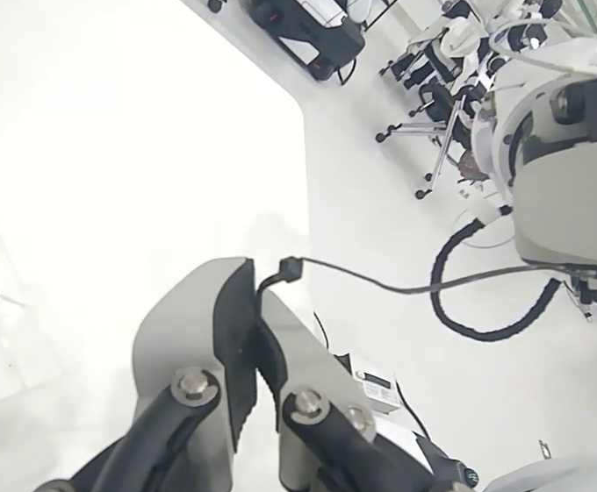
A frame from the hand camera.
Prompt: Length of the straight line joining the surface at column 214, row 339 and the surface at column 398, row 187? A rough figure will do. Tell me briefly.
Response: Straight line: 2.77 m.

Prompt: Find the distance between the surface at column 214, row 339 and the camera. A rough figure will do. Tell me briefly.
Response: Roughly 0.10 m from the viewpoint.

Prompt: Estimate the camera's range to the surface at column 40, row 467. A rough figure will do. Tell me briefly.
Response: Approximately 0.18 m.

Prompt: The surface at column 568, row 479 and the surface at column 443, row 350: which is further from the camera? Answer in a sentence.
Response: The farther one is the surface at column 443, row 350.

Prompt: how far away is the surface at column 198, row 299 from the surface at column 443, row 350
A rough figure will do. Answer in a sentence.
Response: It comes to 2.28 m.

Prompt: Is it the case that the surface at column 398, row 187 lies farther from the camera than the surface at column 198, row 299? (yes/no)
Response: Yes

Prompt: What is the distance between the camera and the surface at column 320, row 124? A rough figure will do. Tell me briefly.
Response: Approximately 2.42 m.

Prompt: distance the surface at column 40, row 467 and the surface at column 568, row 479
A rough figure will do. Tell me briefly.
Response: Close to 0.47 m.

